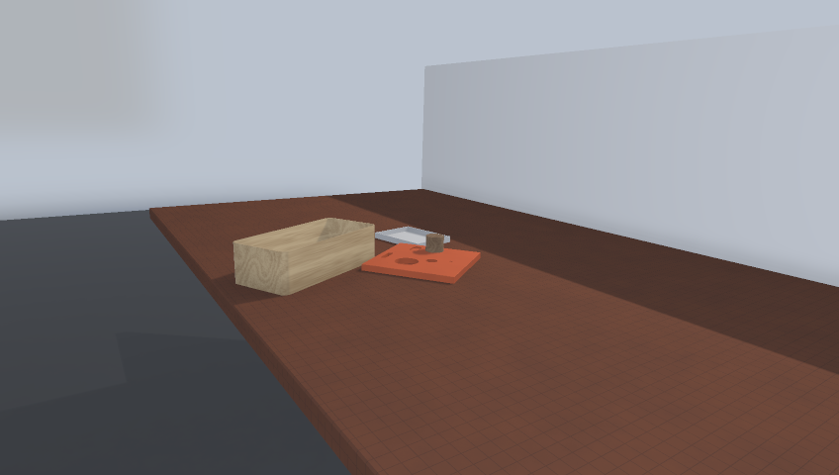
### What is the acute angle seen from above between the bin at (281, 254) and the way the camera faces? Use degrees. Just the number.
29

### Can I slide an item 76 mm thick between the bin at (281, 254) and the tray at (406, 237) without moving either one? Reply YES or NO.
YES

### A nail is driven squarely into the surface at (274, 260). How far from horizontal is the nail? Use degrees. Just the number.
0

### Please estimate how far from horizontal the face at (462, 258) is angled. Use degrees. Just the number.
0

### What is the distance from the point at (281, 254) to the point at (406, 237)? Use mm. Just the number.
426

